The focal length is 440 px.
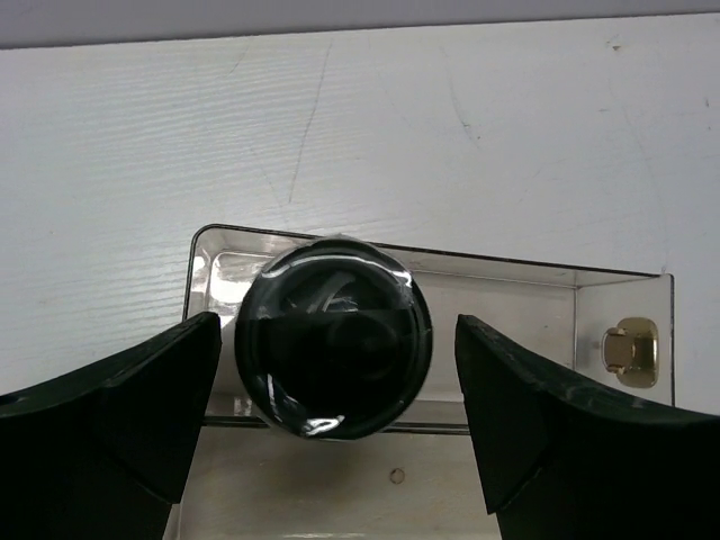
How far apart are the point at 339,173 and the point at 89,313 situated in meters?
0.15

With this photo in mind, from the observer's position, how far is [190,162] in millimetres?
238

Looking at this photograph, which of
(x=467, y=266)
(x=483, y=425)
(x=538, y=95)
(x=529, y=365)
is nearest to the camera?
(x=529, y=365)

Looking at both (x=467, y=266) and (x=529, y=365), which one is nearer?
(x=529, y=365)

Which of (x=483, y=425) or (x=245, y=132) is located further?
(x=245, y=132)

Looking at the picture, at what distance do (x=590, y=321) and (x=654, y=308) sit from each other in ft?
0.19

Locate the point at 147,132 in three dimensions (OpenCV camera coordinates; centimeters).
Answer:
(-10.9, -7.6, 23.5)

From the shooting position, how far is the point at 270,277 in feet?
0.43

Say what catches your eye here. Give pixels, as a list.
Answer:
- clear rack (529, 309)

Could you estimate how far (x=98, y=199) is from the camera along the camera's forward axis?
0.23 meters

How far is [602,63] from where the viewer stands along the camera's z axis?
299mm

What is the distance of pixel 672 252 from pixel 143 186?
1.099 ft

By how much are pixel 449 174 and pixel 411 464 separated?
17.0cm

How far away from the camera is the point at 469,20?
0.910 ft

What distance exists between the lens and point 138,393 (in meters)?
0.09

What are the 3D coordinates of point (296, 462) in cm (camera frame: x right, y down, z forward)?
(-2.9, 10.0, 23.4)

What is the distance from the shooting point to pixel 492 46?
0.927ft

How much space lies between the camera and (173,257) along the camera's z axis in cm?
23.2
